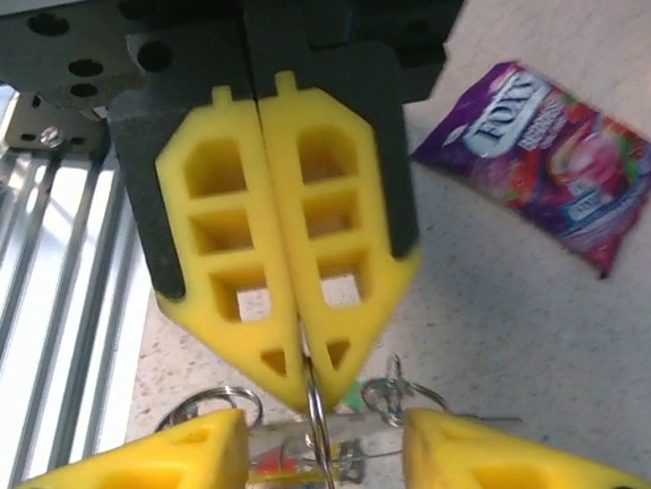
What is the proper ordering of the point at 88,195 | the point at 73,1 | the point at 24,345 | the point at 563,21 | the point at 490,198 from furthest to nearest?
the point at 563,21 > the point at 490,198 > the point at 88,195 > the point at 24,345 > the point at 73,1

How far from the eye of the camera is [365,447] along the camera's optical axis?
1.004 feet

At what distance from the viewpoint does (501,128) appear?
390 millimetres

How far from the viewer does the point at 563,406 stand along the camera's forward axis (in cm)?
32.9

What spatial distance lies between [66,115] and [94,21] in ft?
1.067

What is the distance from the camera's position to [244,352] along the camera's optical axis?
0.325ft

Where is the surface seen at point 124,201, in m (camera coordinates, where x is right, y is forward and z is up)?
(-0.142, 0.362, 0.031)

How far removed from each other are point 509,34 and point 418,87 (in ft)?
1.286

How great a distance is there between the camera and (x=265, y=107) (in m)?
0.094

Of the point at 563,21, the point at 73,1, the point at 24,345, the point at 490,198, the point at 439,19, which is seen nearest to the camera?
the point at 73,1

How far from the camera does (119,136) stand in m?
0.092

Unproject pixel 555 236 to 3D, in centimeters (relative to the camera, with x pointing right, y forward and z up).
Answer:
(16.8, 37.7, 0.6)

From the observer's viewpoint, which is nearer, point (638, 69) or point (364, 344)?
point (364, 344)

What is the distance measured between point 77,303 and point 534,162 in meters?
0.330

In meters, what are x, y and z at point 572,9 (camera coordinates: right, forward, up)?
(0.242, 0.505, 0.230)

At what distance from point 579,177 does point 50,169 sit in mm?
380

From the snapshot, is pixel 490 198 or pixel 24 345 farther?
pixel 490 198

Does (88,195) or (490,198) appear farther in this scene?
(490,198)

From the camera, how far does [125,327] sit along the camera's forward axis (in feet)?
1.060

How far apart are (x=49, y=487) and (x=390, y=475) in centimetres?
26.7

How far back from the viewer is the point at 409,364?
0.331m

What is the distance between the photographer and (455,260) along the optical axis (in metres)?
0.368

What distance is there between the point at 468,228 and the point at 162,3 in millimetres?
319
